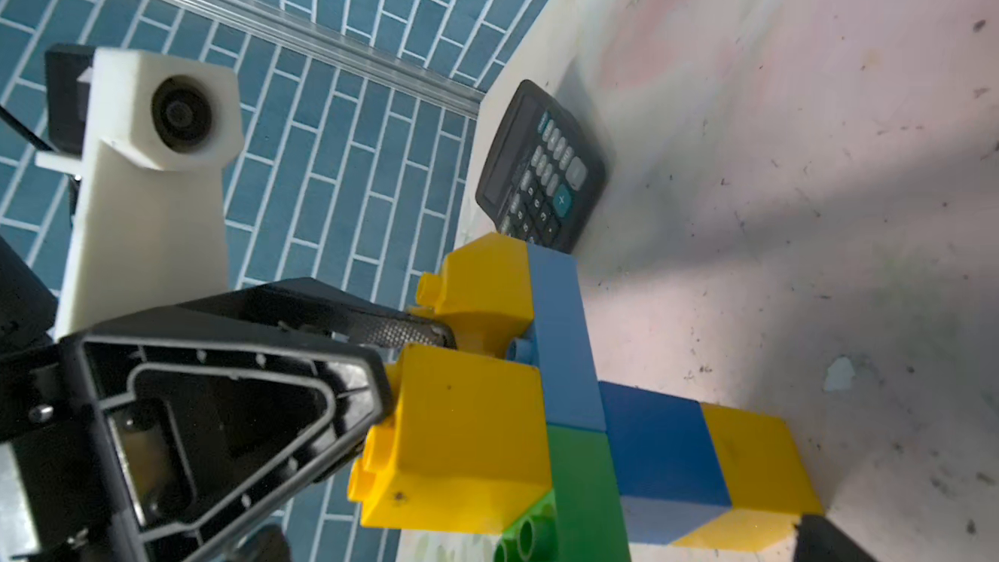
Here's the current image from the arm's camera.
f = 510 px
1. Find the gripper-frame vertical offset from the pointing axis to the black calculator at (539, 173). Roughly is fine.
down 4 cm
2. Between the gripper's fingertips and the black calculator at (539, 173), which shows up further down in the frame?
the gripper's fingertips
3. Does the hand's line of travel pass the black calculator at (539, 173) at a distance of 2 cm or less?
no
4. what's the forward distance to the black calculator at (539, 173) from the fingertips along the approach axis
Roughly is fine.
32 cm
